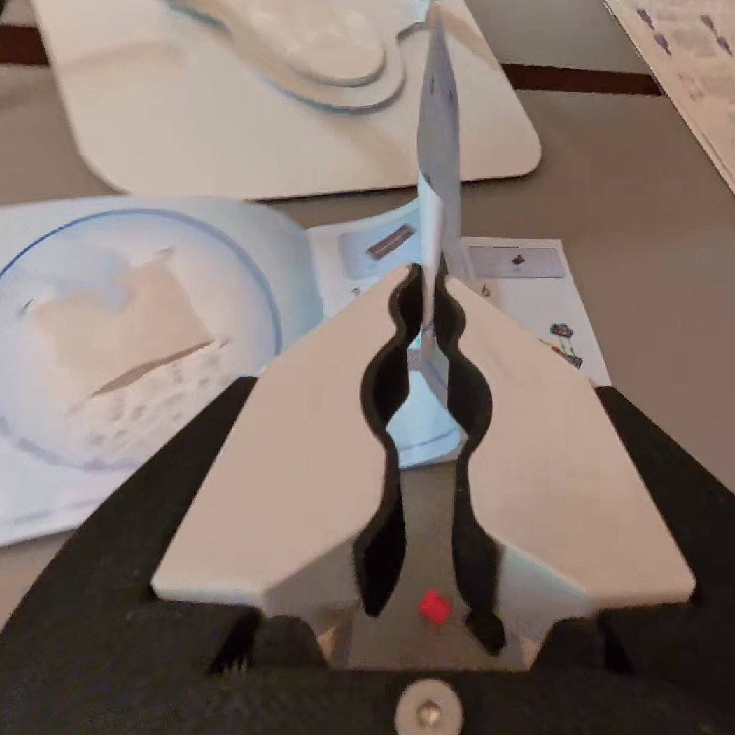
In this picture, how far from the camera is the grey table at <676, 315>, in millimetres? 296 millimetres
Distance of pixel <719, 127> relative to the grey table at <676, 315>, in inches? 8 inches
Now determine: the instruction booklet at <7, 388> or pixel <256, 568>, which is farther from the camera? the instruction booklet at <7, 388>
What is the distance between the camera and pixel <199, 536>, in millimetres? 75 millimetres
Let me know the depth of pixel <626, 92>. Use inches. 14 inches
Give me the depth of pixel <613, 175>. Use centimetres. 32 centimetres
